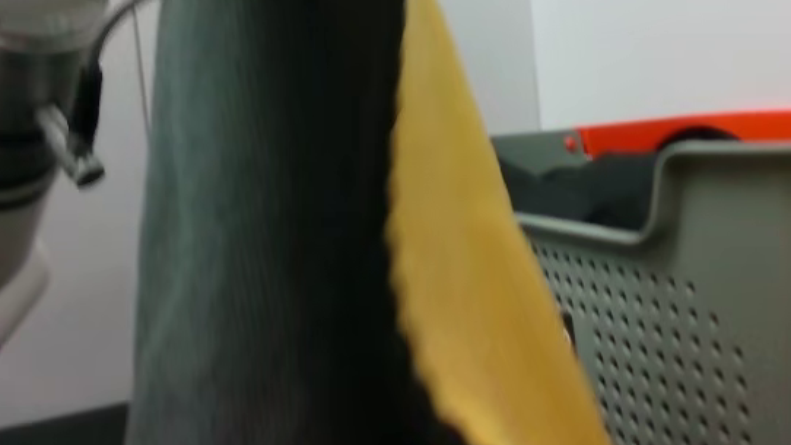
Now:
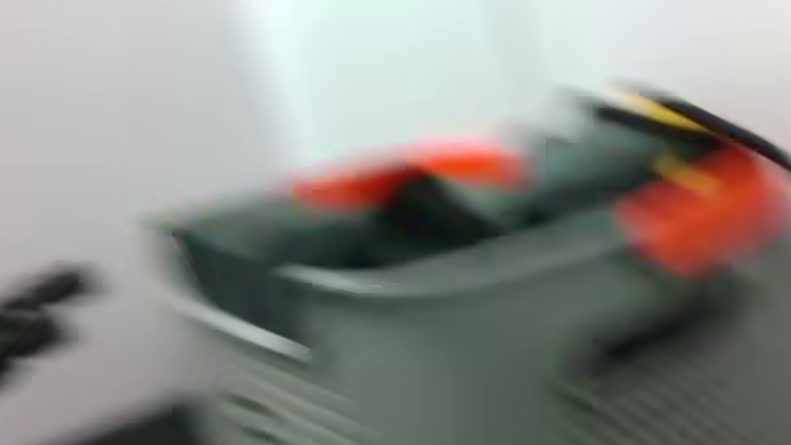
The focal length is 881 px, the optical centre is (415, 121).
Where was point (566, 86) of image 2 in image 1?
out of view
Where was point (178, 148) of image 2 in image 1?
[494, 123]
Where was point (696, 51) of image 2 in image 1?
out of view
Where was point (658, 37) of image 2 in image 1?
out of view
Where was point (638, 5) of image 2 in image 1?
out of view
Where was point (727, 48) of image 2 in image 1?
out of view
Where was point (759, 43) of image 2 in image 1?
out of view
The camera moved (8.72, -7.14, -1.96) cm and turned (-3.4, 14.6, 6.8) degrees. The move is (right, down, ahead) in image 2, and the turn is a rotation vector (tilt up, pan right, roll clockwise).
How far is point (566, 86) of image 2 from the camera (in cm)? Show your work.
Match in image 1: out of view, so can't triangulate
Depth by eye ≈ 64.5 cm
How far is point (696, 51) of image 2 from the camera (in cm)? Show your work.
Match in image 1: out of view, so can't triangulate
Depth by eye ≈ 56.2 cm
